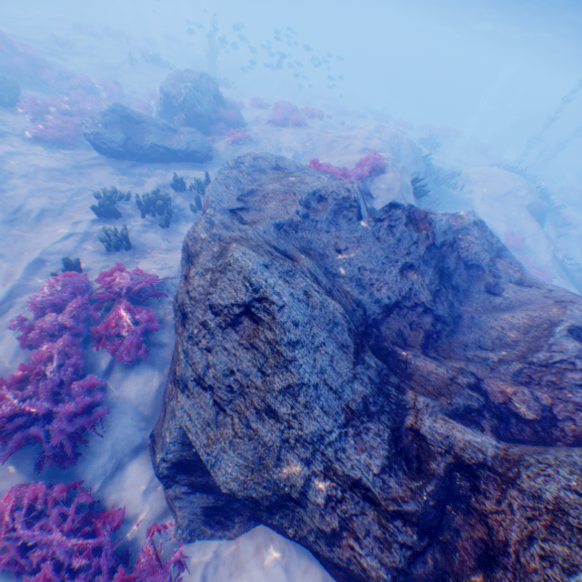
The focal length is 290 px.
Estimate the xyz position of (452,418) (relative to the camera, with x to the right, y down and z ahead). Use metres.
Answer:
(2.13, 1.69, 3.84)

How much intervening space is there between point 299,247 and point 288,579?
550 centimetres

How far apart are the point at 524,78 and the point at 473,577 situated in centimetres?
10682

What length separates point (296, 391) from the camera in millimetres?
4055

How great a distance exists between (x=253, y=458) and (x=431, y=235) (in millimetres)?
5633

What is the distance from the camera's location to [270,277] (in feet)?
14.3

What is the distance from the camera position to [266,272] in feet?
14.5

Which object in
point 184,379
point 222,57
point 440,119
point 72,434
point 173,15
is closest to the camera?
point 184,379

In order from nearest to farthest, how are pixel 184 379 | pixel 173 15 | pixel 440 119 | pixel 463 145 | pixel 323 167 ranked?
pixel 184 379
pixel 323 167
pixel 463 145
pixel 173 15
pixel 440 119

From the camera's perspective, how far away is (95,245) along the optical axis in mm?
8984

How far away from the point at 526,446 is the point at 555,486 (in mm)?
735

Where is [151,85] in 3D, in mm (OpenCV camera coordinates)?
(-10988, -16142, 22906)

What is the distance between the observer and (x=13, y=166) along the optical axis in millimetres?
10344

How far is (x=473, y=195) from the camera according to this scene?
65.6 ft

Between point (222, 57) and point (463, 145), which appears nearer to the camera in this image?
point (463, 145)

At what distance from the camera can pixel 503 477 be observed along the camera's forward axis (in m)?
3.23

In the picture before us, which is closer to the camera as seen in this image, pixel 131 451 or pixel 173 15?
pixel 131 451

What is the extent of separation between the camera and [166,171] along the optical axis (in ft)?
41.3

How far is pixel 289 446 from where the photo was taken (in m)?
3.94

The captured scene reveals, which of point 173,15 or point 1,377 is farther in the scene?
point 173,15

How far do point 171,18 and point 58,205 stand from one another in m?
60.8

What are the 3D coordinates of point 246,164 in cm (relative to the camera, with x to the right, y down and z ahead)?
(-130, -374, 857)

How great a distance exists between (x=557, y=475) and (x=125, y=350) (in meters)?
6.92
